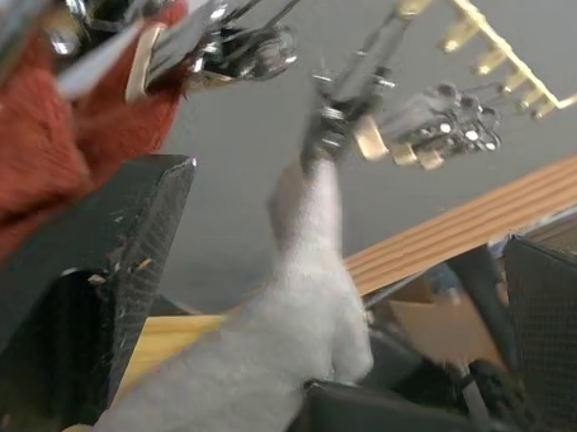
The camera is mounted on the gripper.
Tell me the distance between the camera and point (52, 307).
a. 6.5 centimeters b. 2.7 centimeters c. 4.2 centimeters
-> a.
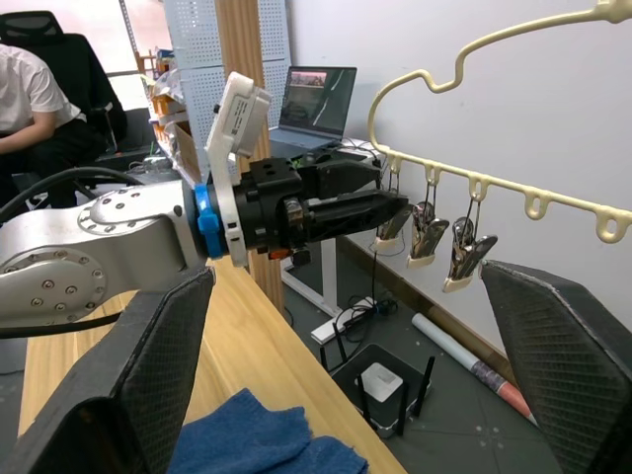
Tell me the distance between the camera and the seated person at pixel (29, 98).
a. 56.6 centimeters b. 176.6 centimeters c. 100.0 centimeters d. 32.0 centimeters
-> b.
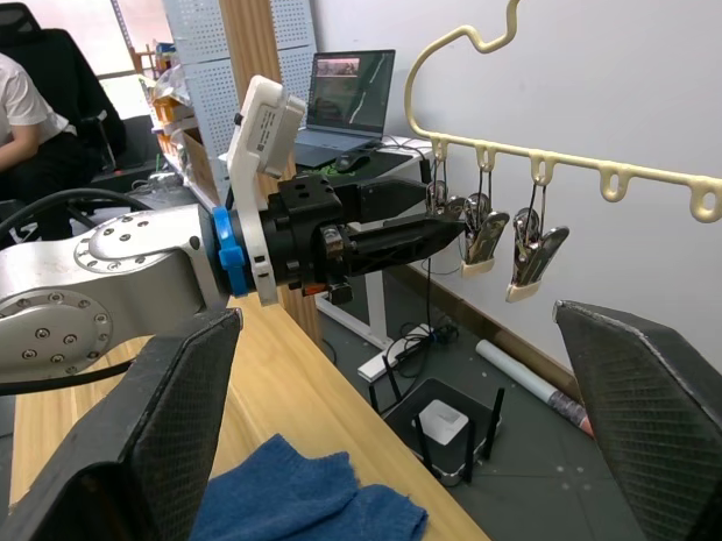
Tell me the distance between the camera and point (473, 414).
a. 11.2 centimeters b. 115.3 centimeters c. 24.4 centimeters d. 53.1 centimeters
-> b.
